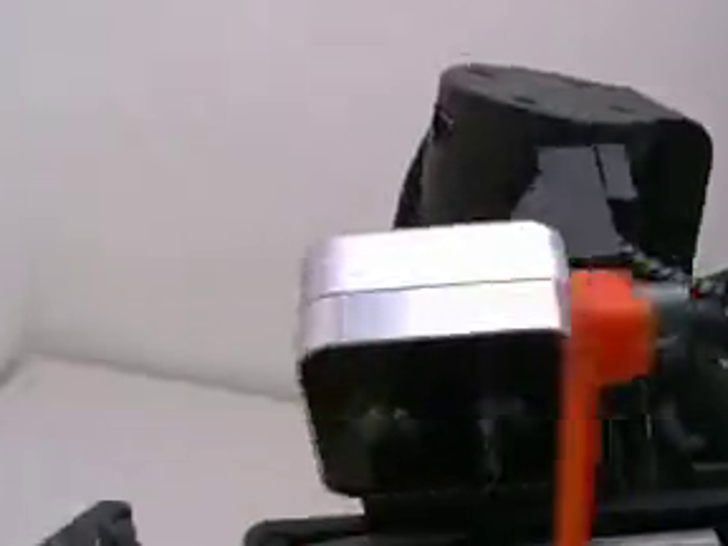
Is the gap between the camera and point (334, 135) smaller than 200 cm?
Answer: Yes
Is point (666, 539) farther from the camera than point (274, 175)?
Answer: No
What distance is point (157, 370) from the camera at?
Answer: Around 108 cm
How far is point (600, 13) from where the picture was taken?
Answer: Around 87 cm
Estimate the distance between the camera and point (208, 484).
Answer: Around 92 cm
camera to point (44, 109) distance pls
Answer: Around 98 cm
